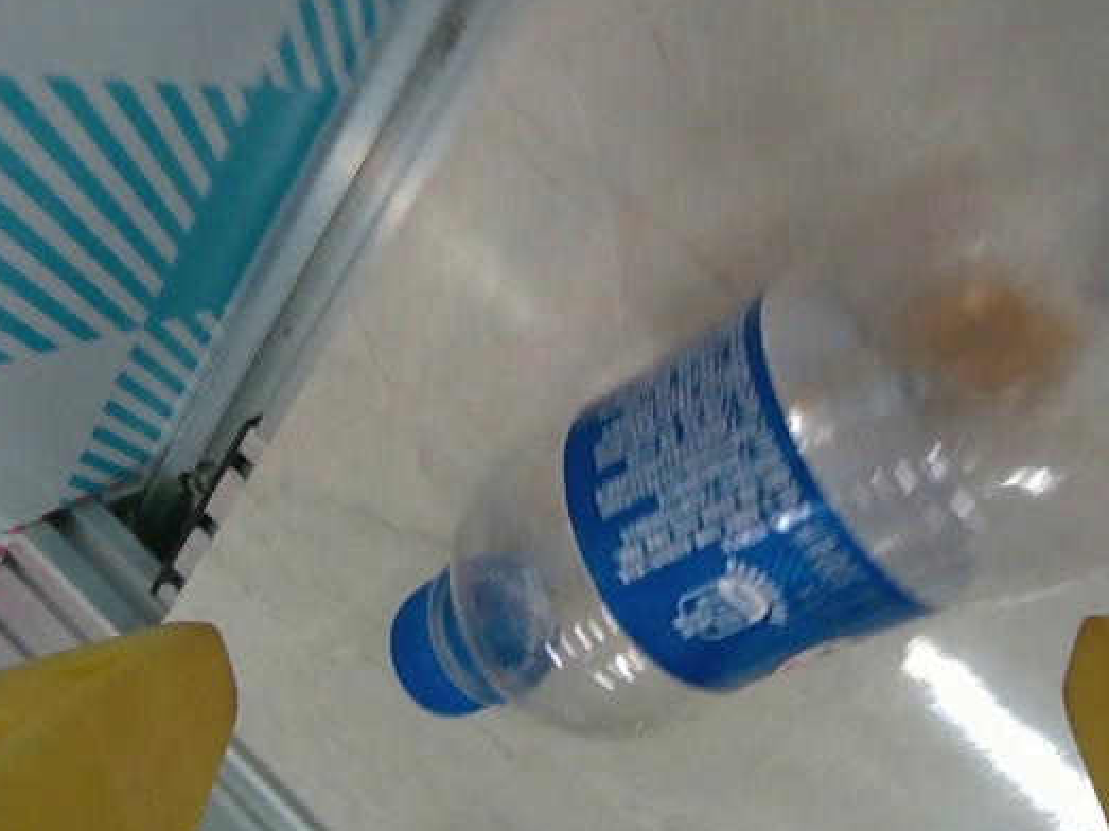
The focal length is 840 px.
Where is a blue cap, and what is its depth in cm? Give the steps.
Pixel: (420, 666)
Opposite edges: (410, 596), (460, 716)
Size in the image = √((460 − 410)² + (716 − 596)²) = 130 px
True size ≈ 2.6 cm
Depth = focal length × true size / size in the image = 840 × 2.6 / 130 = 16.8 cm
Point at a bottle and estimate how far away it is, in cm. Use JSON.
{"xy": [972, 405], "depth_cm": 15.7}
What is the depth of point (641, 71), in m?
0.163
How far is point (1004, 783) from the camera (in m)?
0.174
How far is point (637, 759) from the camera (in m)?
0.206
